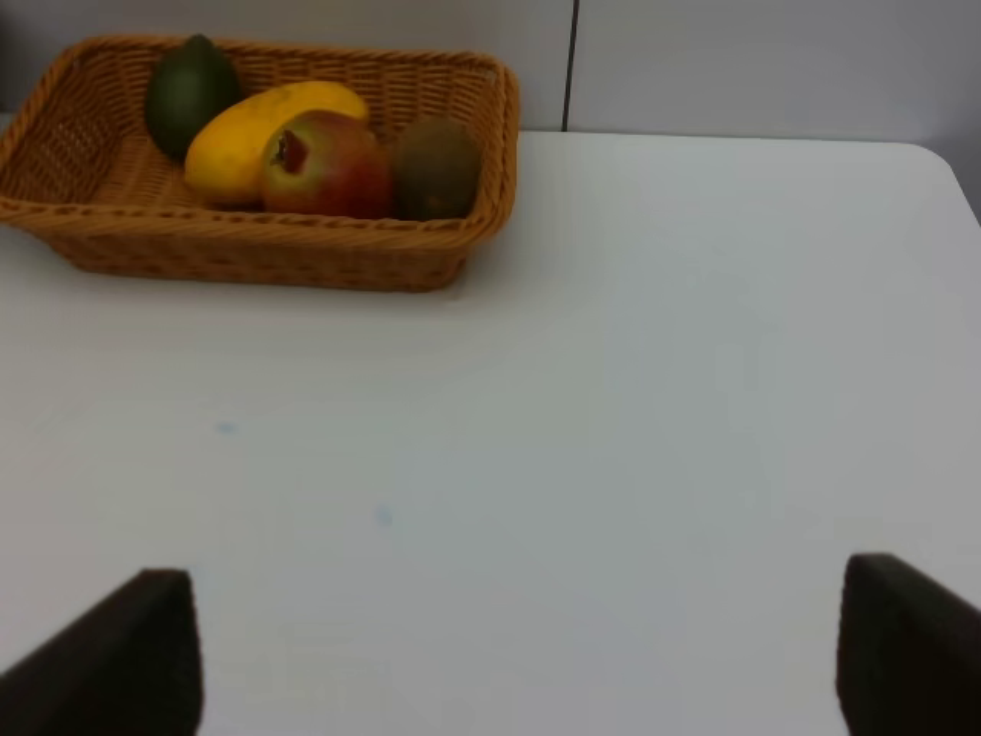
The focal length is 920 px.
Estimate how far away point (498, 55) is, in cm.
64.2
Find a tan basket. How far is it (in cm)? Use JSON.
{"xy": [86, 183], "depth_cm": 60.5}
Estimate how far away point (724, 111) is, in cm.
66.5
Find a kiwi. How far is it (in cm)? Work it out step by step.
Location: (434, 157)
Endpoints: (393, 169), (480, 169)
Span in pixels = 480 - 393 = 87 px
True span ≈ 5.3 cm
Depth = focal length · true span / span in pixels = 920 · 5.3 / 87 = 56.0 cm
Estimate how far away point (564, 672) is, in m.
0.40
